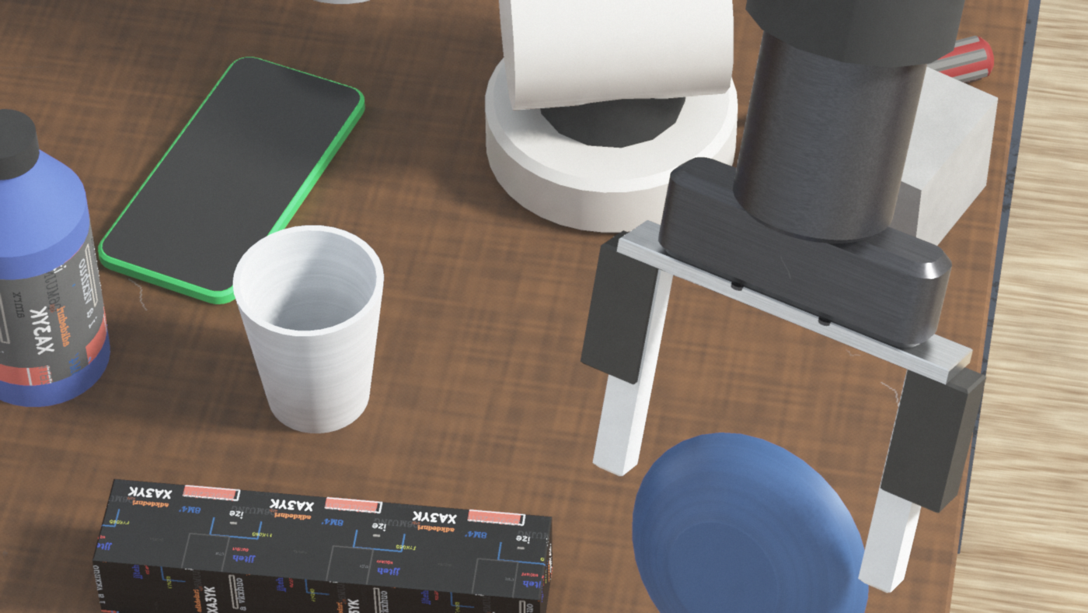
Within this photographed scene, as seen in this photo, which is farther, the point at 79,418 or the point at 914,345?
the point at 79,418

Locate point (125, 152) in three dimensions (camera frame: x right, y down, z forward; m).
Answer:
(-0.203, -0.075, 1.552)

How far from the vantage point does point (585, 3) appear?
143.6 centimetres

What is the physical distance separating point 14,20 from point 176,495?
0.36 metres

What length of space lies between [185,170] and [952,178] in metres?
0.36

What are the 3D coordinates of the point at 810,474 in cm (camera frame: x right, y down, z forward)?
(9.5, 6.0, 113.5)

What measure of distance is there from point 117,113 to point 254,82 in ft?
0.23

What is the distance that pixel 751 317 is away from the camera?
1.48m

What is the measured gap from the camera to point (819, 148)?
104.6 centimetres

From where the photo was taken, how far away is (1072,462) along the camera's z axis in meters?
2.49

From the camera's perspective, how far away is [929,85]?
1.50 metres

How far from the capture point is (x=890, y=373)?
4.769 feet

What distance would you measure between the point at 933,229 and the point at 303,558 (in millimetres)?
352

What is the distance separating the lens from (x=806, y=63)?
1.04 metres

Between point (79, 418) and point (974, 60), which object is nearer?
point (79, 418)

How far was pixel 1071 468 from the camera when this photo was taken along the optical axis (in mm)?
2482

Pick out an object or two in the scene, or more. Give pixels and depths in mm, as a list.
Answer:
- box [313,555]: 1339 mm
